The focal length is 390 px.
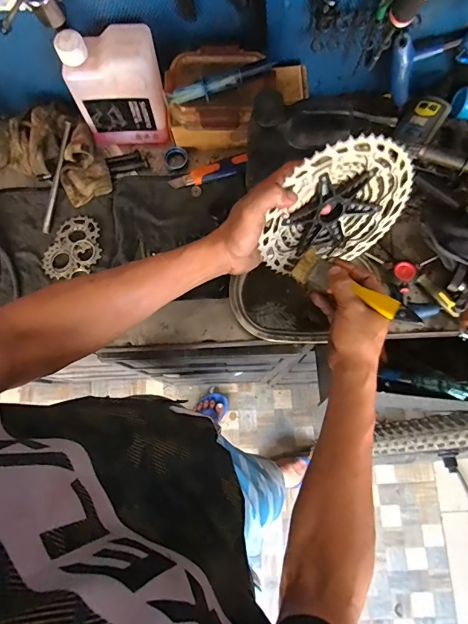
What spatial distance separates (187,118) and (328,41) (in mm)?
228

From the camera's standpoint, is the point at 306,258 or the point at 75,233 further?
the point at 75,233

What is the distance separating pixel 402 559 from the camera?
1.25m

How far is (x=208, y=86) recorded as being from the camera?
0.51m

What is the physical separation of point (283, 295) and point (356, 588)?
37.7cm

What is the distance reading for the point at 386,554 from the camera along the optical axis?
1250mm

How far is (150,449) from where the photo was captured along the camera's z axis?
0.35 m

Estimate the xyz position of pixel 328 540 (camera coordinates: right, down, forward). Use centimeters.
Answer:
(9.0, 21.8, 37.0)

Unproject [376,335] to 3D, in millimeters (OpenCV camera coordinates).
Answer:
(164, 27, 447)

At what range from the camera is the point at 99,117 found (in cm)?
58.7

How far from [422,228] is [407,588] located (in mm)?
1203

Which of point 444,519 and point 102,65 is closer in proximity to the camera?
point 102,65

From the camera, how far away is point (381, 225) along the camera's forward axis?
51.2cm

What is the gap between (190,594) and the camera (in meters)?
0.23

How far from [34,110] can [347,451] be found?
655 millimetres

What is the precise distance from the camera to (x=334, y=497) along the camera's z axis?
0.39m

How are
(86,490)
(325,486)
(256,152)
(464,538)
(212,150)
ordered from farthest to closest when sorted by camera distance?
(464,538) → (212,150) → (256,152) → (325,486) → (86,490)

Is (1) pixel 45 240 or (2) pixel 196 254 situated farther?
(1) pixel 45 240

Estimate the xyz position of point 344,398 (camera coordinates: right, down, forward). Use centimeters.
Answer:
(12.4, 9.7, 43.5)

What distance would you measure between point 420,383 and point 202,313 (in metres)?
0.42

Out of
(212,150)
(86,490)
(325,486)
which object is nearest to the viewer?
(86,490)

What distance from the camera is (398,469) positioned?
1.31 m

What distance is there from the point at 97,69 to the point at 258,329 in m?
0.41
